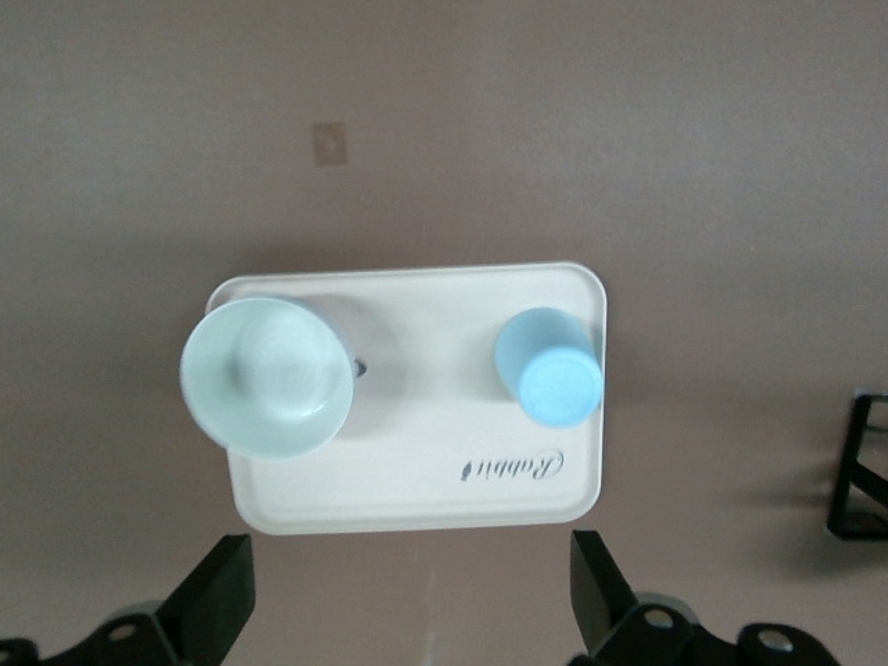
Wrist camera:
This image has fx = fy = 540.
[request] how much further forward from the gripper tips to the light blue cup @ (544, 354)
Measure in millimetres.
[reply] roughly 179 mm
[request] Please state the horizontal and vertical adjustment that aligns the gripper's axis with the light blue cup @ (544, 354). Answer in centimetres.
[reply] 7.1 cm right, 3.7 cm up
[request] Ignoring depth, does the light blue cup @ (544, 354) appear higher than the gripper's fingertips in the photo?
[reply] yes
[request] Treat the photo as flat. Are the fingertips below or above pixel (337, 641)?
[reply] above
